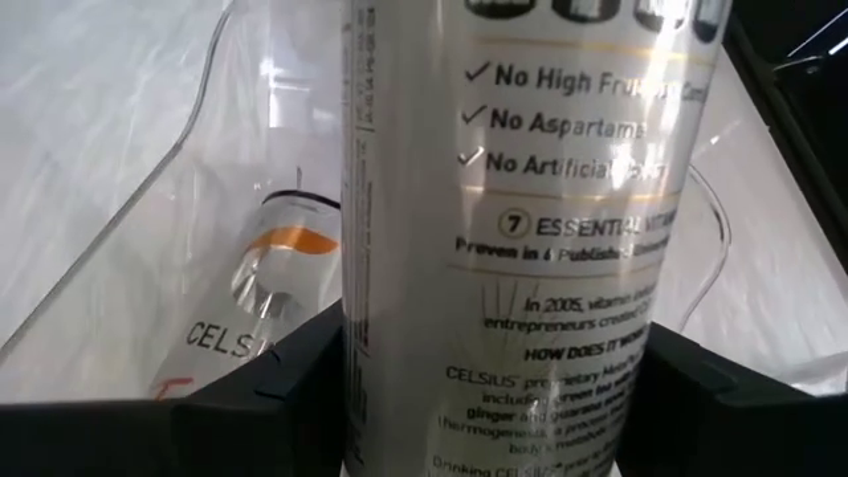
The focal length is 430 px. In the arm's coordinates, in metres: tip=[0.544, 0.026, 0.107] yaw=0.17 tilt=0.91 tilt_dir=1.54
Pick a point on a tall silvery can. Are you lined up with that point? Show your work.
Tall silvery can: at (516, 227)
Spot straight below the gripper: (473, 312)
Offset right in the image ≈ -0.012 m, ignoring height (the point only appears right of the landing spot because of the viewpoint)
Offset up in the image ≈ -0.007 m, ignoring height (the point only appears above the landing spot because of the viewpoint)
Image right, in the arm's axes = (cos(yaw), sin(yaw)) = (cos(0.17), sin(0.17)) = (0.986, 0.169)
Image up, in the arm's axes = (-sin(yaw), cos(yaw)) = (-0.169, 0.986)
Move = offset right * image right + offset up * image up = -0.012 * (0.986, 0.169) + (-0.007) * (-0.169, 0.986) = (-0.011, -0.009) m
Goal = tip + move = (0.544, 0.026) + (-0.011, -0.009) = (0.533, 0.017) m
Length of the move = sqrt((-0.011)^2 + (-0.009)^2) = 0.014 m
Lined up (within 0.02 m)? 0.014 < 0.02, so yes
